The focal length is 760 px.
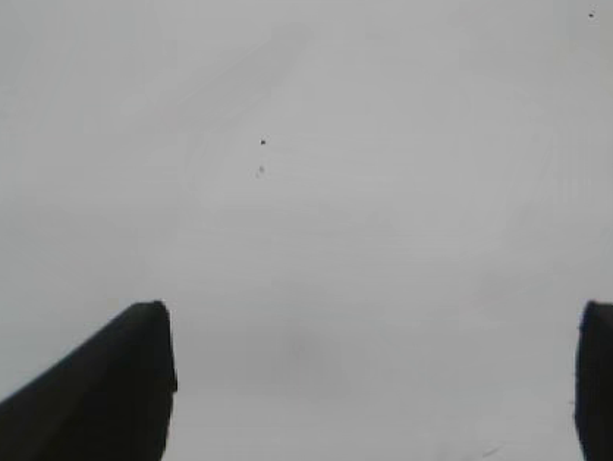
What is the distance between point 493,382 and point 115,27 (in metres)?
0.321

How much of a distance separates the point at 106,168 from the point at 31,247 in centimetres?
5.7

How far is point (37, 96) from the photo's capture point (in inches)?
18.26

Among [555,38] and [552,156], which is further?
[555,38]

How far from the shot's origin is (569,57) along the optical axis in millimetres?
446

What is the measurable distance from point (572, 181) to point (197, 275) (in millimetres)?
204

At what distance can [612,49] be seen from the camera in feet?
1.464

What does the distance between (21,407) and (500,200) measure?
335mm

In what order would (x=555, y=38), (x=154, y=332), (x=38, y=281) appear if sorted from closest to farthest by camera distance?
(x=154, y=332) < (x=38, y=281) < (x=555, y=38)

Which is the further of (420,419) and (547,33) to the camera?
(547,33)

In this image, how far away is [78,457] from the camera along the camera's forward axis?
0.094 m

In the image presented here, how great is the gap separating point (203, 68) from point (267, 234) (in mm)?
128

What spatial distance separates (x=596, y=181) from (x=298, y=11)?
21.7cm

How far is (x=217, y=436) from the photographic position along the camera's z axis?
0.348m

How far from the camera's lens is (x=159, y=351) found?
120 mm

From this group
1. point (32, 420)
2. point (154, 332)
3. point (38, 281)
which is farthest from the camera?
point (38, 281)

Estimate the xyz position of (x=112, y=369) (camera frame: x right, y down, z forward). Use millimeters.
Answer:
(-25, 18, 102)

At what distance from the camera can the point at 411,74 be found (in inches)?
17.69

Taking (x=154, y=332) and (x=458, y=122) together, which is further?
(x=458, y=122)

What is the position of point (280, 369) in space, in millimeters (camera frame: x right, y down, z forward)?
(-12, 64, 361)

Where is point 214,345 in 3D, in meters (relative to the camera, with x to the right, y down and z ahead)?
(-0.043, 0.054, 0.370)

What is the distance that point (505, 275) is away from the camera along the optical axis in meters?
0.374

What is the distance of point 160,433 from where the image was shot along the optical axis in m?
0.123
